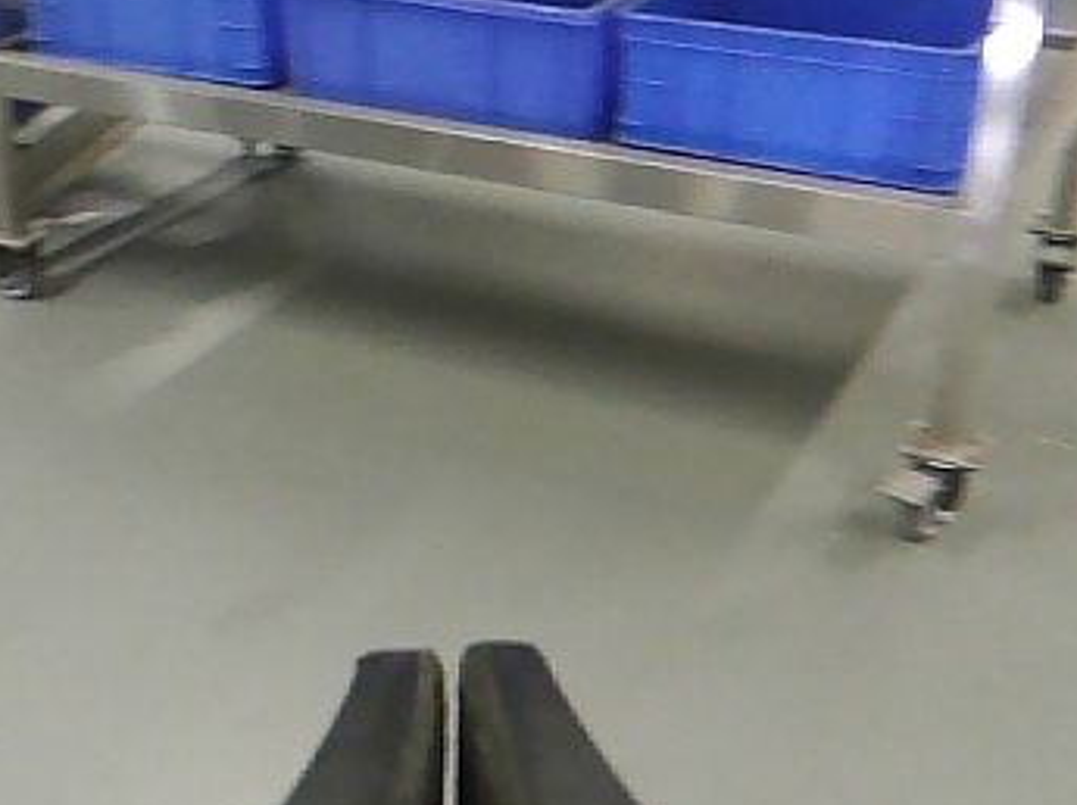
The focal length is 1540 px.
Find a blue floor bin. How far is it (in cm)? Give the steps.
Location: (766, 63)
Edge pixels: (620, 31), (978, 89)
Size in pixels = sqrt((978 - 620)^2 + (89 - 31)^2) = 363 px
True size: about 41.2 cm
Depth = focal length * true size / size in pixels = 1540 * 41.2 / 363 = 174.8 cm
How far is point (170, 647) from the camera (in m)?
1.635
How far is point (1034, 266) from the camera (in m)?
2.385
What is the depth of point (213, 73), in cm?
216.5
